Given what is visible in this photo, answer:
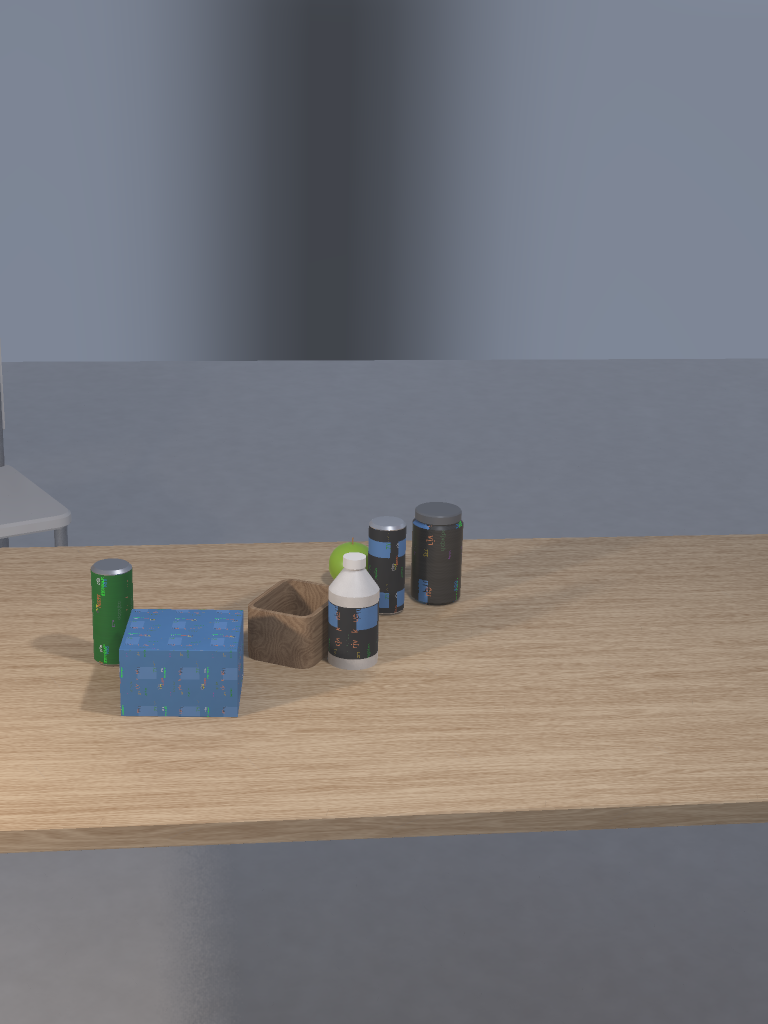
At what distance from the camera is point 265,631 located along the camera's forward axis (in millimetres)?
2101

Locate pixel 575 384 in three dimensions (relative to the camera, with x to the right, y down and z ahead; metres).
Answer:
(0.764, -0.508, 6.390)

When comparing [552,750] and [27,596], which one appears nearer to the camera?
[552,750]

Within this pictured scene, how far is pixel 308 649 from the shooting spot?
6.862ft

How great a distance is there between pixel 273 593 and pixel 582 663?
426 mm

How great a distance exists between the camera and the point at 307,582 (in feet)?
7.203

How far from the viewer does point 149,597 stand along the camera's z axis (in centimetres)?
232.2

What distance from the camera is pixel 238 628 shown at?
1995 millimetres

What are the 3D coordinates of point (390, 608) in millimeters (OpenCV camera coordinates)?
(9, 137, 2271)

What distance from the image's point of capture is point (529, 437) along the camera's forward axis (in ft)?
18.520

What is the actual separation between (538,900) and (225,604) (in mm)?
912

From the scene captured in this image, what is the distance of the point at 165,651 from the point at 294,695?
0.188m

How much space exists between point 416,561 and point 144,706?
0.519m

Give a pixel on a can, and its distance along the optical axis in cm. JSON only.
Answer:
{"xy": [388, 561], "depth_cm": 224.8}

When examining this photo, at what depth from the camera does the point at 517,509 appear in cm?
488.5

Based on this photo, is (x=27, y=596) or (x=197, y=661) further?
(x=27, y=596)

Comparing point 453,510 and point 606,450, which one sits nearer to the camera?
point 453,510

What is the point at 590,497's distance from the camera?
501.4cm

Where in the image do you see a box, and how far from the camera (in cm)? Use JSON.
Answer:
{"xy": [182, 663], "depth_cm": 193.3}
